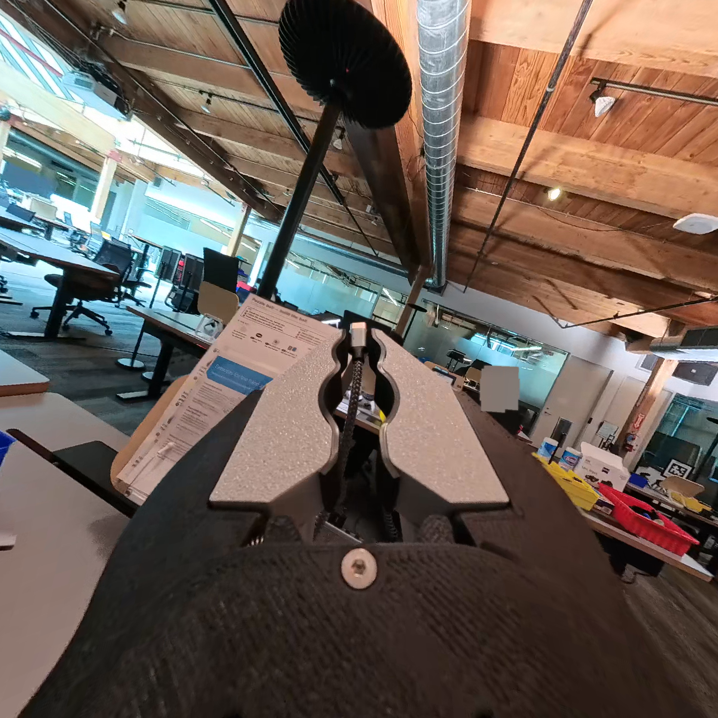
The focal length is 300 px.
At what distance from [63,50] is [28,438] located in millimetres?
5890

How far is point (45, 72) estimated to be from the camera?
4230 millimetres

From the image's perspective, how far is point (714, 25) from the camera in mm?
1440

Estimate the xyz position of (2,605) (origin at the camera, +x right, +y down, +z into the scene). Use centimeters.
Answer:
(-46.2, 32.0, 39.0)

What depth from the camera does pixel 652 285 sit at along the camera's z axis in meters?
4.530

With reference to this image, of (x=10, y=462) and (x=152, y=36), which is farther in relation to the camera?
(x=152, y=36)

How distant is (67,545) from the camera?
489mm

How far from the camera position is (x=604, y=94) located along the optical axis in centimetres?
219.7

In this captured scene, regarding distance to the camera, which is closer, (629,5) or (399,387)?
(399,387)

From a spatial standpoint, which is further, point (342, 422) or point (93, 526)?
point (342, 422)

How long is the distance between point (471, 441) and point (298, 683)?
0.187 feet

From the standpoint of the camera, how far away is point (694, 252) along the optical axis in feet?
11.310

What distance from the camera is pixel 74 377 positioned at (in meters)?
2.400

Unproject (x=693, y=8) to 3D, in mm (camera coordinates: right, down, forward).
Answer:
(1617, -1691, 1455)

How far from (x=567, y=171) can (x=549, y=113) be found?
48.8 cm

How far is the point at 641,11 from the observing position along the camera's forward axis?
1.508 meters

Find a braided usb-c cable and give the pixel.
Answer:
(351, 401)

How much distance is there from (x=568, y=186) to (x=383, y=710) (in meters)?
3.656
